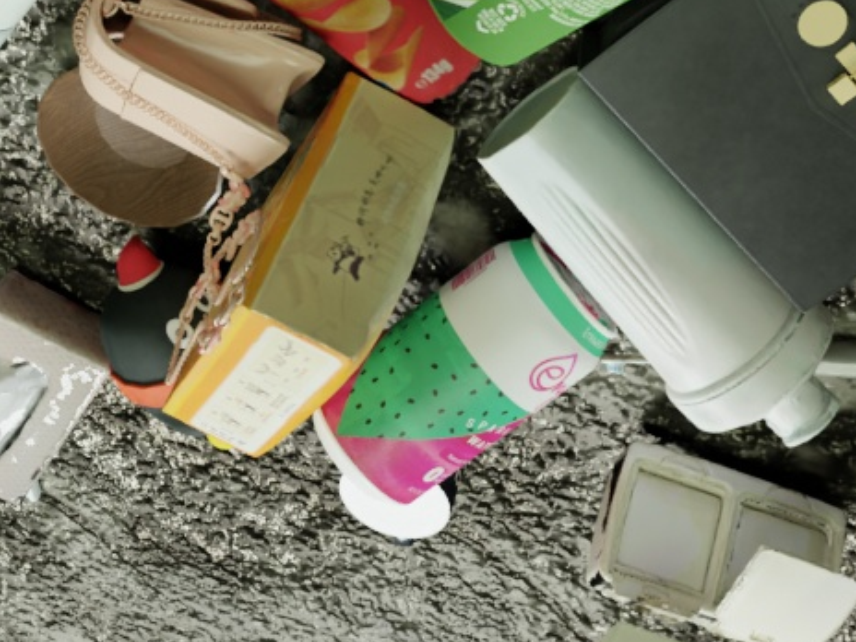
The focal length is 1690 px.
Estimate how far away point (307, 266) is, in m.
0.87
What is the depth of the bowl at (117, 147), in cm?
99.1
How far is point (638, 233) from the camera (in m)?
0.85
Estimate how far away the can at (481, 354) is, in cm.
96.1
